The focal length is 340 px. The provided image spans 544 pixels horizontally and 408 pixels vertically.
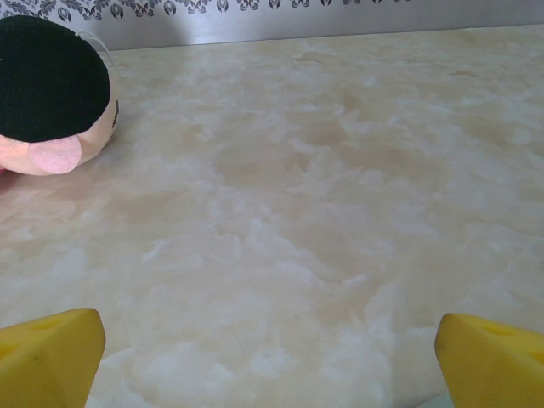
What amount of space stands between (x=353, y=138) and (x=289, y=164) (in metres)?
0.060

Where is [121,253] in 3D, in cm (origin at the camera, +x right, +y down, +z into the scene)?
(-8.7, 2.8, 20.2)

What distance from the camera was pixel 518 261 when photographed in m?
0.187

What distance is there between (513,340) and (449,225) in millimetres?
148

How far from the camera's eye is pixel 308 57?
37.2cm

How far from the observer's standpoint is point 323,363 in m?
0.154

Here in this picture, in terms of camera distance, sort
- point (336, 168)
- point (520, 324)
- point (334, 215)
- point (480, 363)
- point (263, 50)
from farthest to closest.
1. point (263, 50)
2. point (336, 168)
3. point (334, 215)
4. point (520, 324)
5. point (480, 363)

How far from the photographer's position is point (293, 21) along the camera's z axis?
39.8 centimetres

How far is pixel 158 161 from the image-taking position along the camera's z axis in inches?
10.23

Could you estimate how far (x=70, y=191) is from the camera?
0.241 metres

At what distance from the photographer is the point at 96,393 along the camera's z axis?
0.490ft

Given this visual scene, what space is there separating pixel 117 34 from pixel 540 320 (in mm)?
472

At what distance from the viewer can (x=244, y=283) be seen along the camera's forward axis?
0.185 meters

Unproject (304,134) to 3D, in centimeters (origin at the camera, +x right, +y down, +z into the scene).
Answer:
(3.2, -5.9, 27.5)

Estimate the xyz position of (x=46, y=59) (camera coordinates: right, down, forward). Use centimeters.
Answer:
(-13.9, -9.3, 20.8)

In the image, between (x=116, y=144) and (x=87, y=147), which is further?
(x=116, y=144)

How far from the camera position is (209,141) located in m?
0.275

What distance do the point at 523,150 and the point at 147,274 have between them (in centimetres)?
28.3

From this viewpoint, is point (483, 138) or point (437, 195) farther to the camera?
point (483, 138)

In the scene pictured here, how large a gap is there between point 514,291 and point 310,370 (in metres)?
0.117

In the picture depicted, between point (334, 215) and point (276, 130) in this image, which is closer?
point (334, 215)

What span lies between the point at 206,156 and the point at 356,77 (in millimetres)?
182

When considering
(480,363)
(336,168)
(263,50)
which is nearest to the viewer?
(480,363)
